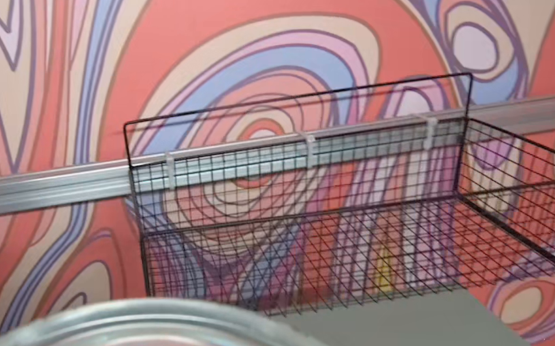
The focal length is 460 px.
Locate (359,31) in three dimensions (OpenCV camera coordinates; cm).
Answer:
(8.2, -14.4, 54.2)

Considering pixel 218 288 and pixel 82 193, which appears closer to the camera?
pixel 82 193

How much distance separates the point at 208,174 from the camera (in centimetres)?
47.3

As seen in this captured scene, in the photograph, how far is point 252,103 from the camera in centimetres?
52.2

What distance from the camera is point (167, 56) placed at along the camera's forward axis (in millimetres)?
475

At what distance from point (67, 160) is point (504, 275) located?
588 mm

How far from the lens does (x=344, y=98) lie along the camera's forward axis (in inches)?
21.98

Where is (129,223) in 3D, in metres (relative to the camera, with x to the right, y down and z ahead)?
(-0.174, 0.056, 0.510)

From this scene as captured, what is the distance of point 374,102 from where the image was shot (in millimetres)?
572

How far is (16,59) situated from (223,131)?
23.2 centimetres

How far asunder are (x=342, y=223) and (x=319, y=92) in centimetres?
16.0

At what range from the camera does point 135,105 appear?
476 mm

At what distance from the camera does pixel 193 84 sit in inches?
19.40

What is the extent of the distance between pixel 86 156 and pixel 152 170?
0.279 feet

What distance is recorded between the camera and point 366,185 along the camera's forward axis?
0.601 metres

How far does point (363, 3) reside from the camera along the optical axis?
534 mm

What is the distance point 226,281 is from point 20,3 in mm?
380

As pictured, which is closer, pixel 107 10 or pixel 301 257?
pixel 107 10

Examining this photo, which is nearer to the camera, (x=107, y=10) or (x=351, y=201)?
(x=107, y=10)

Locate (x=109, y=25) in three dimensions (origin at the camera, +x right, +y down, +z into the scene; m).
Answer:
(-0.172, -0.142, 0.445)

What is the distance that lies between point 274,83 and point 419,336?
27.6 cm
